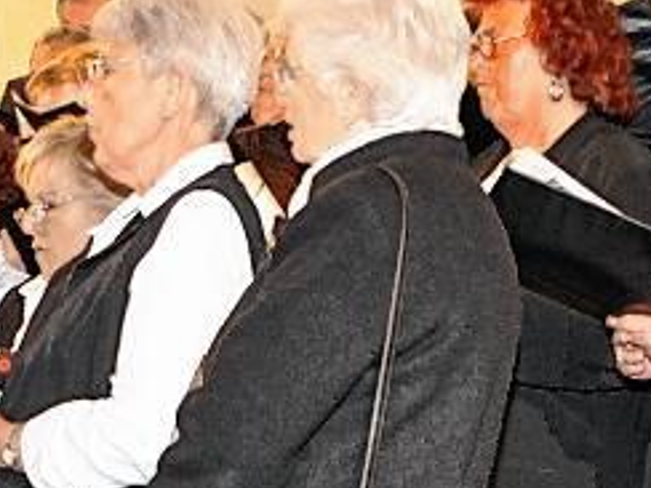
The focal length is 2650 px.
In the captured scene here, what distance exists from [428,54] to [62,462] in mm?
741

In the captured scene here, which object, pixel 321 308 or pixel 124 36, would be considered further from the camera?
pixel 124 36

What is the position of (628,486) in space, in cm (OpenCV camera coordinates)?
(47, 38, 421)

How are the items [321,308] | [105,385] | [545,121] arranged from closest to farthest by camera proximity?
[321,308], [105,385], [545,121]

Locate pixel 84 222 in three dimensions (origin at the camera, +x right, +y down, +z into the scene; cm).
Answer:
(-39, -3, 424)

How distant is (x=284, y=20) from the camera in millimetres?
3278

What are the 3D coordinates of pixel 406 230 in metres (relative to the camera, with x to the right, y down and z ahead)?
(0.09, -0.02, 3.05)

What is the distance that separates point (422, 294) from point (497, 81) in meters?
1.27

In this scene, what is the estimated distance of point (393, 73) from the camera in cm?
320

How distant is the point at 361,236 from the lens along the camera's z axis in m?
3.03

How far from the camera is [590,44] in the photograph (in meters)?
4.25

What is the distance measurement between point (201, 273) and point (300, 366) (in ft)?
1.72

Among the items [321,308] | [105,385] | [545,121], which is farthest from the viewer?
[545,121]

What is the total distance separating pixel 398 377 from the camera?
305 centimetres

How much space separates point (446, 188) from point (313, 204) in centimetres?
16

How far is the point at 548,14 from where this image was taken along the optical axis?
4253mm

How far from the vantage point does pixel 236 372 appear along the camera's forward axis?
119 inches

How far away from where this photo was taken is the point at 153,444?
3420 millimetres

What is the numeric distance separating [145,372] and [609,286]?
70 centimetres

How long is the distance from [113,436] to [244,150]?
1.15 m

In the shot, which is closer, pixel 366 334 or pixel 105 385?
pixel 366 334

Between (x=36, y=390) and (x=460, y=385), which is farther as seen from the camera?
(x=36, y=390)

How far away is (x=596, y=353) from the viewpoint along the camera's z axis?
4.10 m
